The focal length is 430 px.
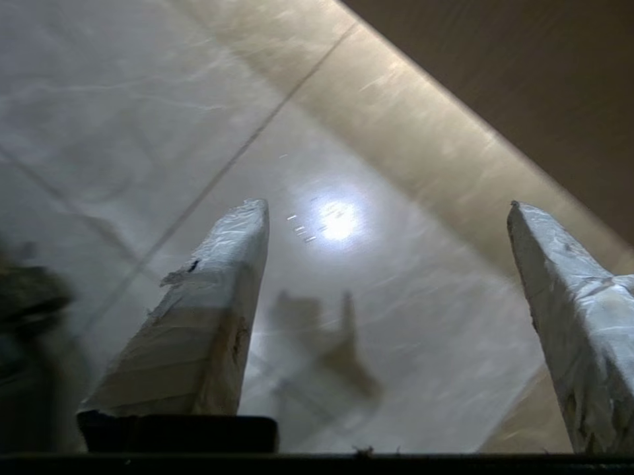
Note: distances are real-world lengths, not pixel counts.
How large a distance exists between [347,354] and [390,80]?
0.415m

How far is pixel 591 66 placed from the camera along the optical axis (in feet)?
0.923

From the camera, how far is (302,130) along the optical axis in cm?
64.2

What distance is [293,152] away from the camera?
640 millimetres

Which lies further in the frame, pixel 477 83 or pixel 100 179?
pixel 100 179

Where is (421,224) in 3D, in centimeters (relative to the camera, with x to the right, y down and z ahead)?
(15.7, -1.9, 63.0)

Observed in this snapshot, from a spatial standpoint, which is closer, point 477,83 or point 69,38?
point 477,83

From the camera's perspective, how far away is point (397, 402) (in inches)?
24.26

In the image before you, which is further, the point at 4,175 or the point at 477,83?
the point at 4,175

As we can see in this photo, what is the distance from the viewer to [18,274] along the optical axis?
548mm

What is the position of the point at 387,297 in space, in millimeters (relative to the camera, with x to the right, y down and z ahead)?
(105, 88, 625)

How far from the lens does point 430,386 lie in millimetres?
616

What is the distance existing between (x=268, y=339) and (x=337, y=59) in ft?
1.403

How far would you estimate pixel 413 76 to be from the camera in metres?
0.643

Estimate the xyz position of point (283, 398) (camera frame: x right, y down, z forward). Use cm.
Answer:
(-4.6, 23.2, 62.2)

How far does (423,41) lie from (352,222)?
0.287m

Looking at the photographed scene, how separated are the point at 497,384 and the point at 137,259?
558mm

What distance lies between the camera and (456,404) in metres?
0.613

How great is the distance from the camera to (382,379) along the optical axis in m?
0.619

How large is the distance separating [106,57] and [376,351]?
1.912ft

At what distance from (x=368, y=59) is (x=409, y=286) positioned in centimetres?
34.9
